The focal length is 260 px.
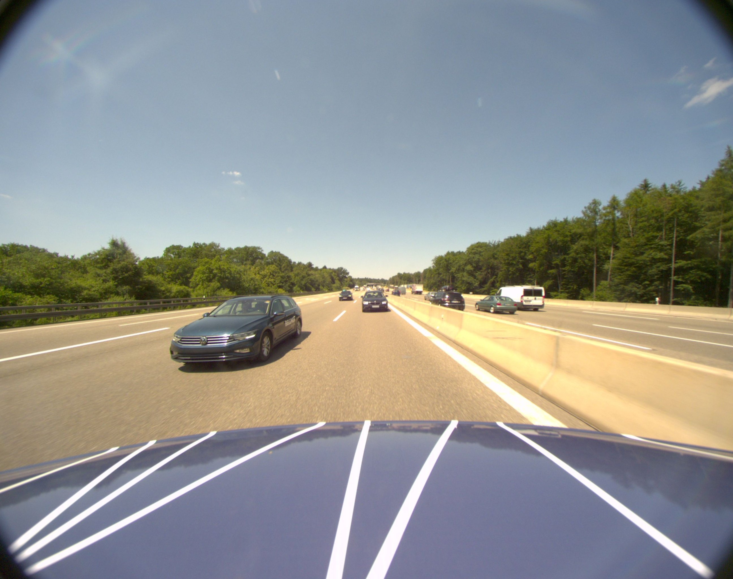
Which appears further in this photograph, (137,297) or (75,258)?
(75,258)

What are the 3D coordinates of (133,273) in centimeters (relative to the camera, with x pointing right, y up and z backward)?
(-2461, 202, -2701)

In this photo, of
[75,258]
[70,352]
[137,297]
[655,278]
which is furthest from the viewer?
[75,258]

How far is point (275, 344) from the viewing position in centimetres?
638

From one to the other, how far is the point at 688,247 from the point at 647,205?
384 inches

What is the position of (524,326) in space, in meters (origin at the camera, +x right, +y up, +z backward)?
(7.94, -1.72, -13.02)

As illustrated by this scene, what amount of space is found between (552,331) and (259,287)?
53.6 m

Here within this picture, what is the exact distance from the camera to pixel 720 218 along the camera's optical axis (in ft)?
117

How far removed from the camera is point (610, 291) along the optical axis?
50982 mm

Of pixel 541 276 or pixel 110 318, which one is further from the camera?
pixel 541 276

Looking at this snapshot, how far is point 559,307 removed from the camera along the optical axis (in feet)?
66.2

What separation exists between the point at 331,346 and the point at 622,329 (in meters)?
14.4

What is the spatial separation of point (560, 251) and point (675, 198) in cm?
3054

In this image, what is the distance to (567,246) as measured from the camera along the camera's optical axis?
2647 inches

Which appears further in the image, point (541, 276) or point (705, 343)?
point (541, 276)

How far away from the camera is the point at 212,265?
150 ft

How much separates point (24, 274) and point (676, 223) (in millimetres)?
86010

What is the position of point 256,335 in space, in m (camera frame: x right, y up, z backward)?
(-2.35, -0.90, -5.44)

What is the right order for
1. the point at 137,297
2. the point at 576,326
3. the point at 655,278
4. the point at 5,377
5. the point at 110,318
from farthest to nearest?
1. the point at 655,278
2. the point at 137,297
3. the point at 110,318
4. the point at 576,326
5. the point at 5,377

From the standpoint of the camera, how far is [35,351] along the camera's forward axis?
812 cm

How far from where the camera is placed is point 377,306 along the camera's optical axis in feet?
64.2

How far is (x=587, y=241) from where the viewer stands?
57.6m

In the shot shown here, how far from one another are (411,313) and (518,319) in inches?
296
